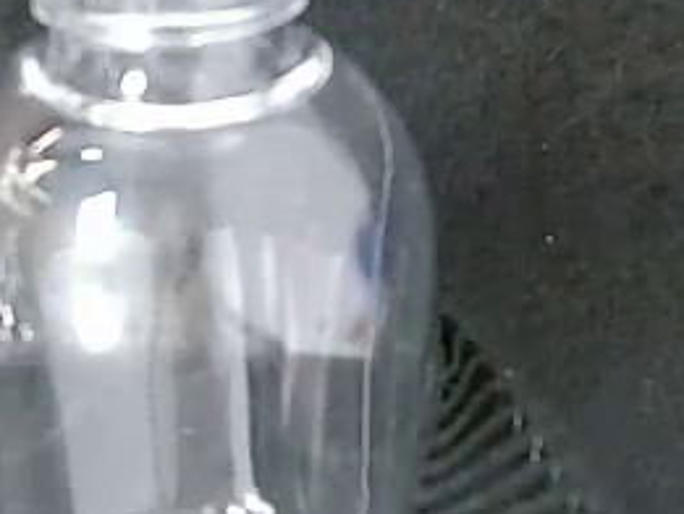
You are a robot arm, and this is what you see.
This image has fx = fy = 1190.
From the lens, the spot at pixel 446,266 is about 0.151 m away.
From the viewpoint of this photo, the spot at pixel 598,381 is 0.154 m away.
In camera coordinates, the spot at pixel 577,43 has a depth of 0.148 m.
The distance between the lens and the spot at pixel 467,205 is 0.150 m.
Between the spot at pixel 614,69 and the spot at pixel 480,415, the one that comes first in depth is the spot at pixel 480,415.
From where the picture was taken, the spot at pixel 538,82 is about 0.148 m away.
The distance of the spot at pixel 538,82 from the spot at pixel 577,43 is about 0.007 m.
